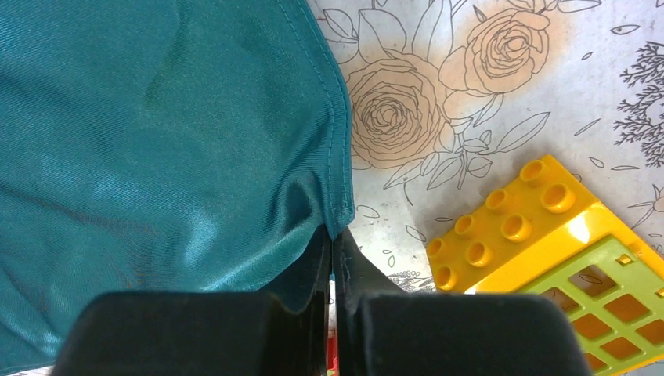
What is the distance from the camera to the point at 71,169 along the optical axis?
0.137 meters

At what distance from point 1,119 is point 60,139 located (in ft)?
0.067

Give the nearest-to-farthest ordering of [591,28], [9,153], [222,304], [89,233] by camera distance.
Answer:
[222,304]
[591,28]
[9,153]
[89,233]

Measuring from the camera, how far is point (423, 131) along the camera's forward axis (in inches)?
4.88

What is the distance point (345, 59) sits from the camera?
11.1 centimetres

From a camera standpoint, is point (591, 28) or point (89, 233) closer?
point (591, 28)

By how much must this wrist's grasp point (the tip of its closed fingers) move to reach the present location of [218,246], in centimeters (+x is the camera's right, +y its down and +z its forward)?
(-5.4, 0.7, 0.9)

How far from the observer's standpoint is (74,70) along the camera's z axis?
11.5 cm

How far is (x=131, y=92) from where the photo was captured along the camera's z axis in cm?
11.9

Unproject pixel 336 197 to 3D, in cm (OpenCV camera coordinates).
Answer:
(0.0, 0.2, 13.5)

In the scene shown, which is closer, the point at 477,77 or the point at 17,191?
the point at 477,77

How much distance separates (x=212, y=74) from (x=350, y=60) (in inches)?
1.87

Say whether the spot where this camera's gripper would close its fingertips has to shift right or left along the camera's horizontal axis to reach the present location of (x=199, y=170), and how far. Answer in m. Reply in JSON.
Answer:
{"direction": "left", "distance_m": 0.054}

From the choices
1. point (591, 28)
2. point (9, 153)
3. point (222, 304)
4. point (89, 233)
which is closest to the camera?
point (222, 304)

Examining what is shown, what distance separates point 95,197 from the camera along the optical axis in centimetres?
14.4

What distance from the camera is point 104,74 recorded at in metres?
0.115

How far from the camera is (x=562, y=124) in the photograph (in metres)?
0.120

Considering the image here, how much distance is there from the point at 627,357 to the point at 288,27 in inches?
7.28

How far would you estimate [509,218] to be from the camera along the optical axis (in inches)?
4.70

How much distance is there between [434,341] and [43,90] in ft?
0.498

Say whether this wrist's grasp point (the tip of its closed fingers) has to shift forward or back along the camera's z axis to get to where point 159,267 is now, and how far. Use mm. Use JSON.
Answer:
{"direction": "forward", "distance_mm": 20}

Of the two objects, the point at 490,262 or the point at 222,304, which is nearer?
the point at 222,304

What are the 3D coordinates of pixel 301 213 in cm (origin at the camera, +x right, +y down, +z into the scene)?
(-1.4, 0.9, 14.5)

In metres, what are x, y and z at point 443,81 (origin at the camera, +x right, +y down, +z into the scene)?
(0.036, -0.037, 0.113)

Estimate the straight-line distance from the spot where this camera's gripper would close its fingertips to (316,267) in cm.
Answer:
5.4

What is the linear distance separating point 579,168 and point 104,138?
0.184 meters

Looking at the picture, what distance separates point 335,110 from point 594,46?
8.5cm
